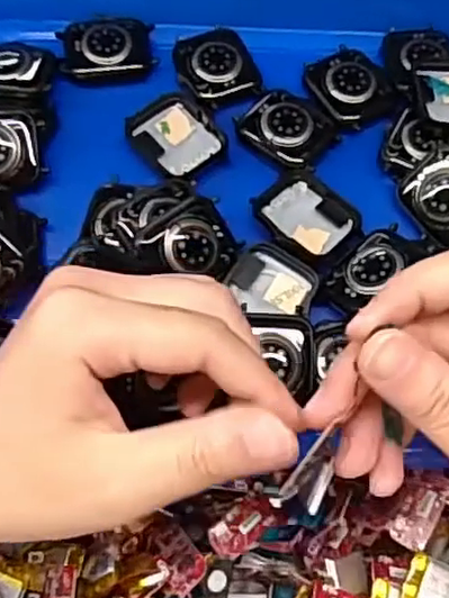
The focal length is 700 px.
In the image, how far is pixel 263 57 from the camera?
0.349 metres

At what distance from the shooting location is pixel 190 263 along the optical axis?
0.293 meters

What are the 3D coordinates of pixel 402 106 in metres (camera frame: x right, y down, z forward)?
(0.087, -0.095, 0.339)

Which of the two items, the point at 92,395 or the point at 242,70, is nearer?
the point at 92,395

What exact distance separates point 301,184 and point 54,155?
0.377ft

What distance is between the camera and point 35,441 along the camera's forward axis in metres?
0.194

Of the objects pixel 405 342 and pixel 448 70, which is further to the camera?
pixel 448 70

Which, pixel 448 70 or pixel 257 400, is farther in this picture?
pixel 448 70

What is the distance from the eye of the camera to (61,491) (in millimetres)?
193

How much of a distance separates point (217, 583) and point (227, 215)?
15.2 centimetres

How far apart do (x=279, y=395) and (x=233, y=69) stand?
0.648 feet

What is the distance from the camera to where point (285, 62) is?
0.349m

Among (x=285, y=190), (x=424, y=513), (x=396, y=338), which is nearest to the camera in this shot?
(x=396, y=338)

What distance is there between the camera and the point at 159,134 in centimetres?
33.4

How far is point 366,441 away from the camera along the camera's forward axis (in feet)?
0.701

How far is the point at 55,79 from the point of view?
33.7cm

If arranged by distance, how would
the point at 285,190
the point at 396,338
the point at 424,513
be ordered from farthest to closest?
1. the point at 285,190
2. the point at 424,513
3. the point at 396,338

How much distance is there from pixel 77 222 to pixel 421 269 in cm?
17.3

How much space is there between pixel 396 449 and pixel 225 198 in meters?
0.145

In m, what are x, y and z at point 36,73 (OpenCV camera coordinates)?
(-0.090, -0.108, 0.334)

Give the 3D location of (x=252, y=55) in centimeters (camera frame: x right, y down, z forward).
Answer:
(1.4, -12.3, 34.9)

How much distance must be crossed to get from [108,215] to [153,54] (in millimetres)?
97

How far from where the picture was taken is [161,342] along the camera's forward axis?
19.6 centimetres
